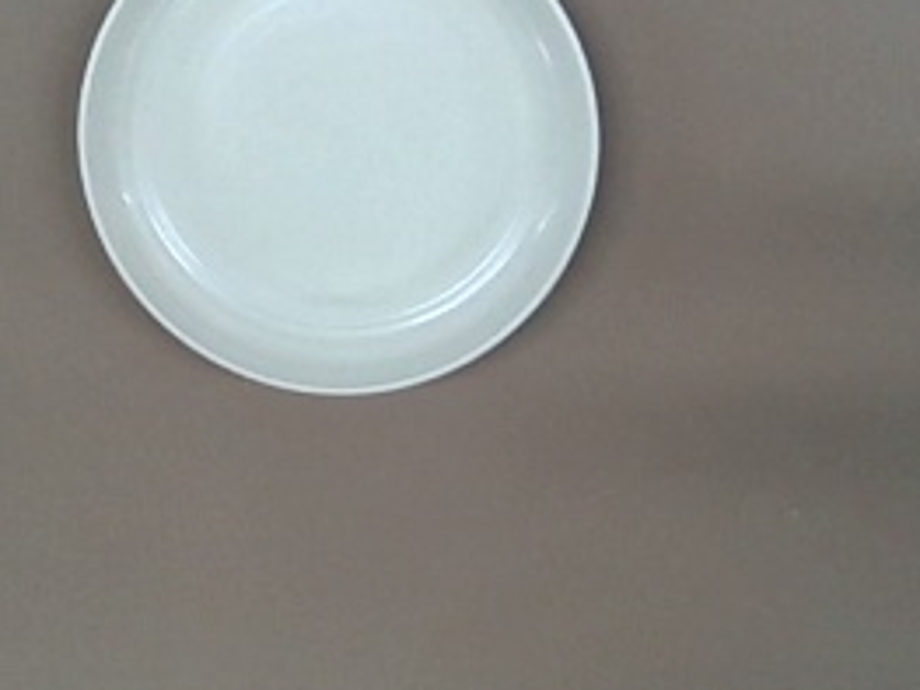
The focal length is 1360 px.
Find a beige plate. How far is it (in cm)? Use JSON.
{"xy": [341, 138], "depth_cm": 53.8}
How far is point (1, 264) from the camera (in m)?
0.561
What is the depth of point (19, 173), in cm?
55.1
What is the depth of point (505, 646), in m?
0.596
